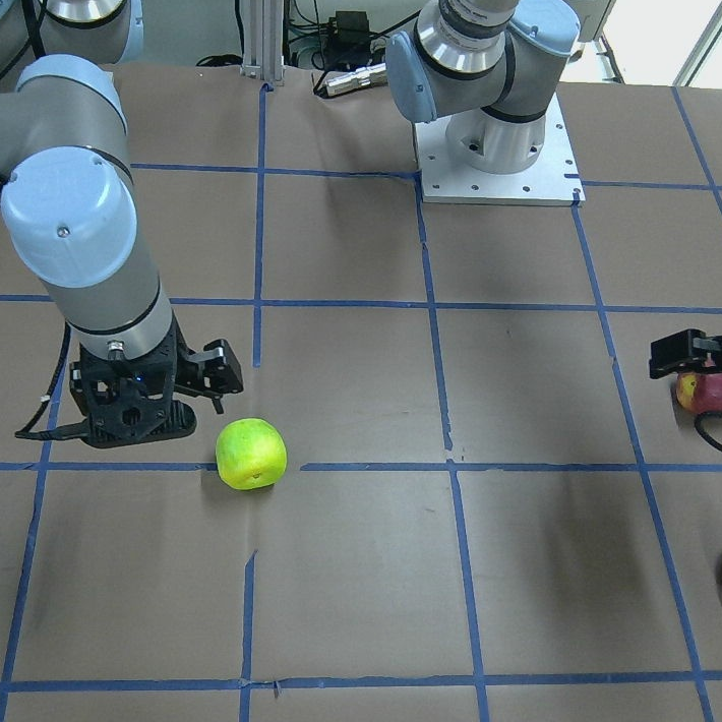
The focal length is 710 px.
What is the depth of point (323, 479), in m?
0.850
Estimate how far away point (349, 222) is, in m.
1.046
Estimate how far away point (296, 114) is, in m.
1.154
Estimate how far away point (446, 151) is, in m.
1.110
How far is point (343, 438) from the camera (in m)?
0.876
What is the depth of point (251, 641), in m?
0.753
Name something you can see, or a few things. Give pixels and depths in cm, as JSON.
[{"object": "aluminium frame post", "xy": [261, 10], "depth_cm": 108.8}]
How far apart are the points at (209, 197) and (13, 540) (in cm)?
54.6
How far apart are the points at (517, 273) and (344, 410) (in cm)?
34.0
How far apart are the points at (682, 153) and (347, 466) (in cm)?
78.7
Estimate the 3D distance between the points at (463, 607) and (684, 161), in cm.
82.9
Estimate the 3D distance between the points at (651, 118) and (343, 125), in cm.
52.6
